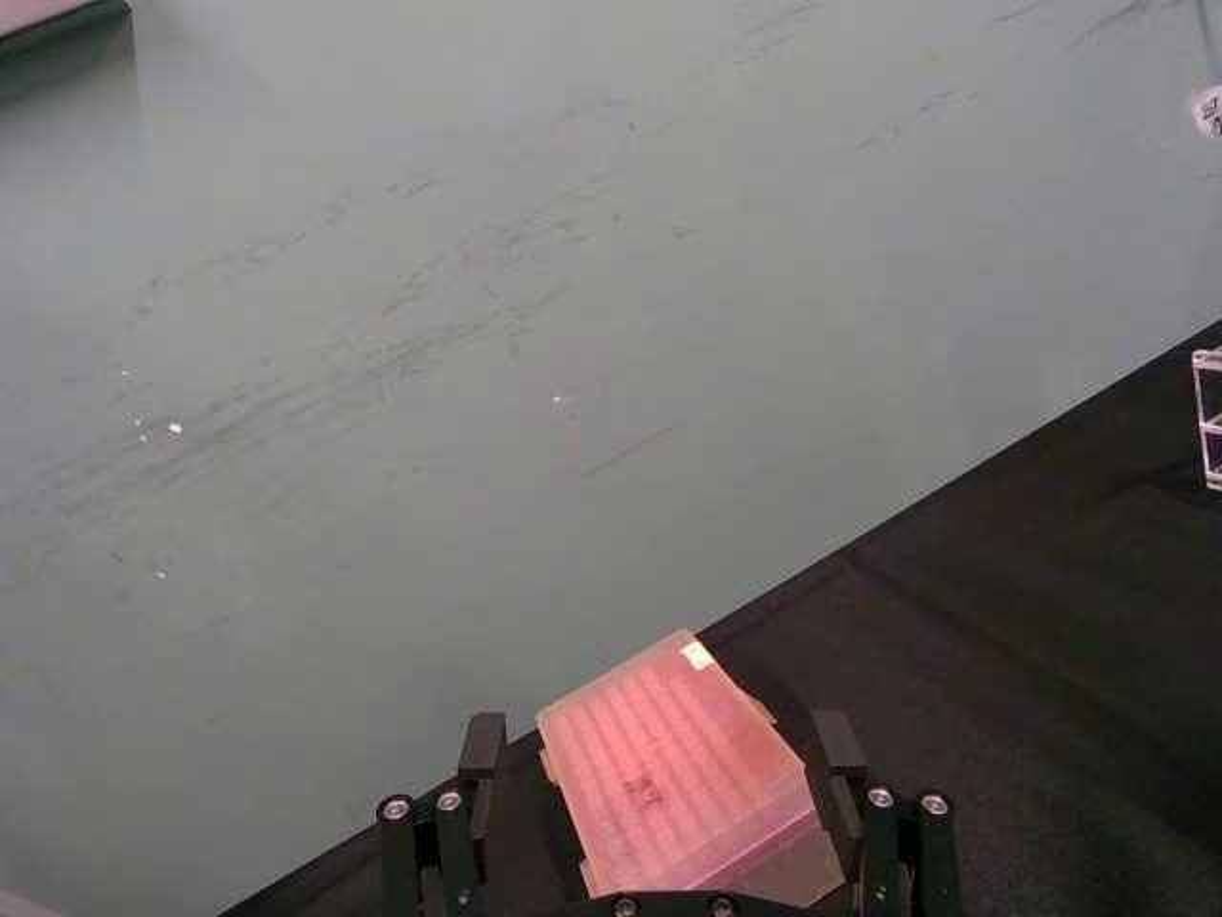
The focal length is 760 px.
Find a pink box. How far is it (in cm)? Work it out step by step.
Location: (684, 791)
Edges: (575, 826), (791, 751)
Span in the image = √((791 - 575)² + (826 - 751)²) = 229 px
Physical span ≈ 7.7 cm
Depth = focal length · physical span / span in the image = 760 · 7.7 / 229 = 25.6 cm
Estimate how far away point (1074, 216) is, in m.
0.882
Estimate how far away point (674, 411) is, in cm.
77.2
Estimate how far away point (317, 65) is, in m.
0.606
